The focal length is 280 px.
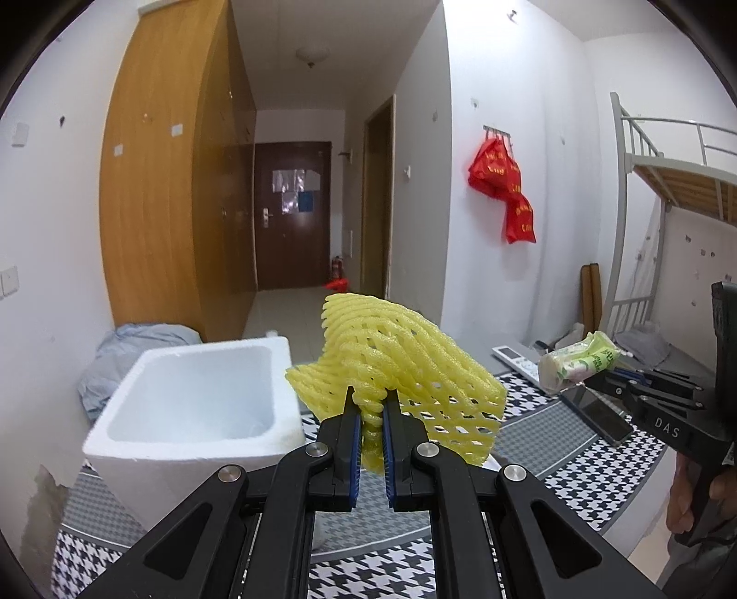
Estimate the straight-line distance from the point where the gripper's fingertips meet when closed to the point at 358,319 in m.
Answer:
0.036

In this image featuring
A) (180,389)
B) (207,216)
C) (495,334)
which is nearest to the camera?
(180,389)

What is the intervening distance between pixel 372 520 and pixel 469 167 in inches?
60.12

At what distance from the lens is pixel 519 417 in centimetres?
40.3

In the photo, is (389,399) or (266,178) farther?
(266,178)

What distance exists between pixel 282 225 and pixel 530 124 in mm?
3150

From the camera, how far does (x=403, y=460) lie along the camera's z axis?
2.91 inches

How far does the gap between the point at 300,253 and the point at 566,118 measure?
3.464 metres

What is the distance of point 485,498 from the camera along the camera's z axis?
0.060 metres

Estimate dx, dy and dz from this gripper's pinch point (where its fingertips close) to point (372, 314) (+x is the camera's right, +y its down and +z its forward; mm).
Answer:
(1, -38, 2)

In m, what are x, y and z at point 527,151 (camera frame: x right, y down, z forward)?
(0.958, -1.037, 1.318)

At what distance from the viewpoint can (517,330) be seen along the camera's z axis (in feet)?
5.805

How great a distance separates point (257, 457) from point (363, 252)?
2819 millimetres

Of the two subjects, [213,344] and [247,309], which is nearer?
[213,344]

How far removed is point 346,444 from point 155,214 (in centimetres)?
149.1

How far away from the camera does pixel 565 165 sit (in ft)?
4.707

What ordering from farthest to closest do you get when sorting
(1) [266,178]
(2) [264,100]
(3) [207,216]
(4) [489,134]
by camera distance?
(1) [266,178] → (2) [264,100] → (3) [207,216] → (4) [489,134]

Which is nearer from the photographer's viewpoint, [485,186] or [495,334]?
[495,334]

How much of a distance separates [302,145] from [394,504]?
404.0 centimetres

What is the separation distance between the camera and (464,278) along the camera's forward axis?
1499mm

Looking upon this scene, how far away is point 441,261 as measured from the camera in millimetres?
1484

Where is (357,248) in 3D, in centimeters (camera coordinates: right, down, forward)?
(-15.0, -79.6, 307.3)

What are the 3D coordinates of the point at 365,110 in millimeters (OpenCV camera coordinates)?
(-56, -2197, 2383)

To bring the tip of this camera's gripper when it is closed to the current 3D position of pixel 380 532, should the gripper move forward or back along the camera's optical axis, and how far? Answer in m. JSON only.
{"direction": "forward", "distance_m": 0.107}

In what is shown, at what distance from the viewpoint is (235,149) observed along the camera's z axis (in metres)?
1.948

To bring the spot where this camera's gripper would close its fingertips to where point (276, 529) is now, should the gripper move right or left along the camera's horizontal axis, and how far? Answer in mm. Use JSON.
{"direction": "left", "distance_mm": 20}

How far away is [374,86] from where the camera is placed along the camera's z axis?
2073 millimetres
